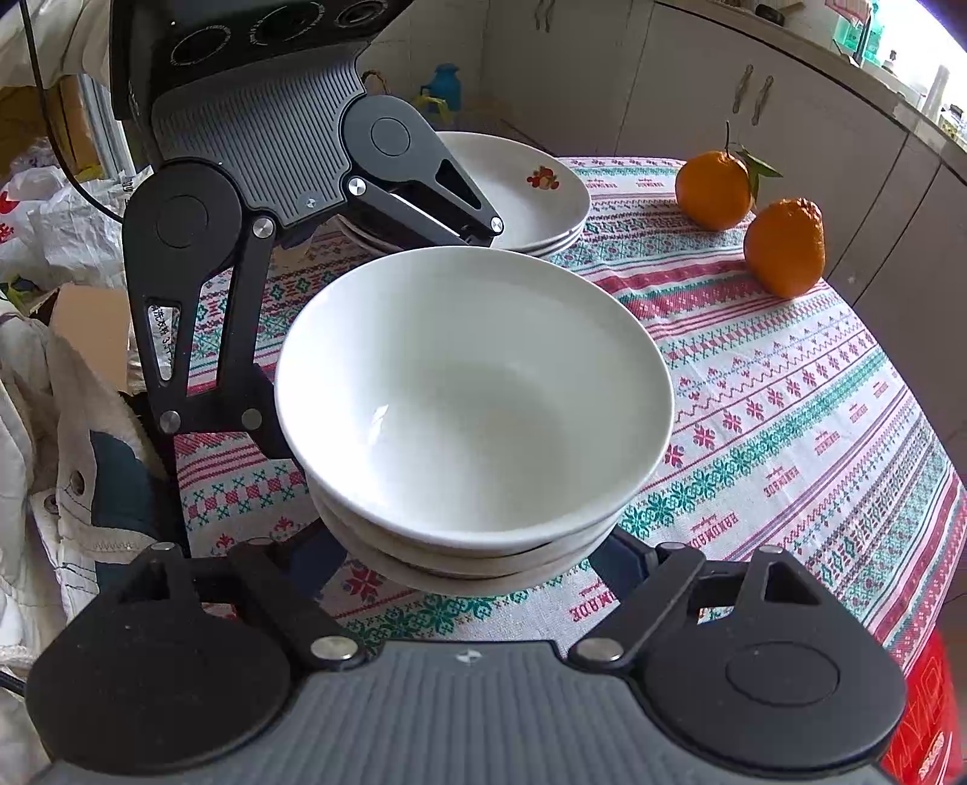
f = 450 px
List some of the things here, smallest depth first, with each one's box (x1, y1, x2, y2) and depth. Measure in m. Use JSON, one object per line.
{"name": "white plate", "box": [308, 478, 623, 579], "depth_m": 0.093}
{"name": "white plate", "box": [314, 499, 611, 597], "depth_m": 0.099}
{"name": "orange fruit", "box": [744, 199, 825, 299], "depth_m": 0.290}
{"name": "white plate", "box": [438, 132, 591, 252], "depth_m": 0.319}
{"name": "orange fruit", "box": [675, 151, 753, 231], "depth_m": 0.337}
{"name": "cardboard box", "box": [50, 284, 131, 392], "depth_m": 0.579}
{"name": "blue plastic bottle", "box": [420, 63, 462, 113], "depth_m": 1.352}

